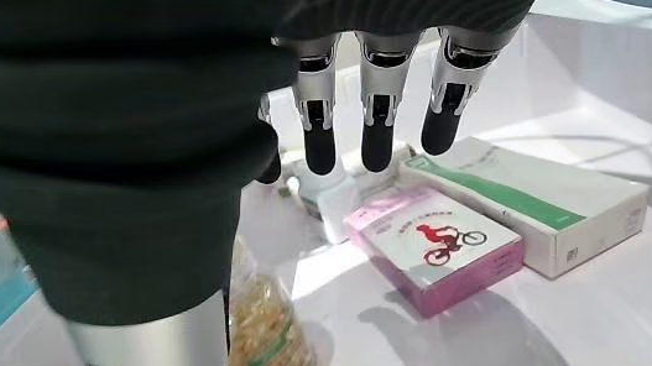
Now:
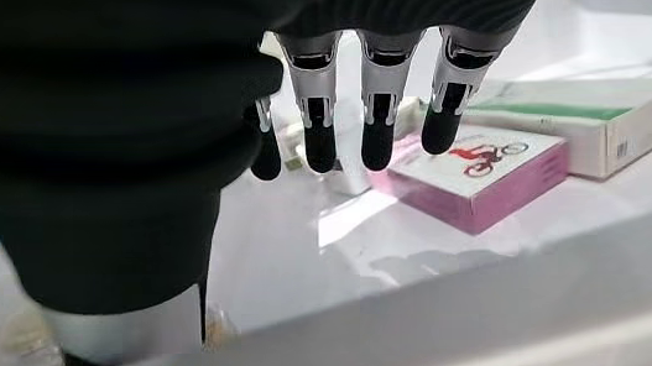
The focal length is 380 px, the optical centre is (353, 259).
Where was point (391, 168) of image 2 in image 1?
[365, 232]
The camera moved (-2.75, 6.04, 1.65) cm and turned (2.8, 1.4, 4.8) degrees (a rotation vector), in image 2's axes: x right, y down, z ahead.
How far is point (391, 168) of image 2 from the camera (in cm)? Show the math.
Match in image 1: (365, 232)
Lens distortion: small
Corrected for the turn = (365, 232) rotated by (-2.8, -1.4, -4.8) degrees = (354, 250)
Shift in y = 250 - 168 = 82 px
Pixels from centre = 250 - 259 = -9 px
Depth = (focal length * move down - pixels from centre * move ahead) / shift = (380 * 6.04 - (-9) * 1.65) / 82 = (2295.2 - (-14.85)) / 82 = 2310.05 / 82 = 28.2 cm
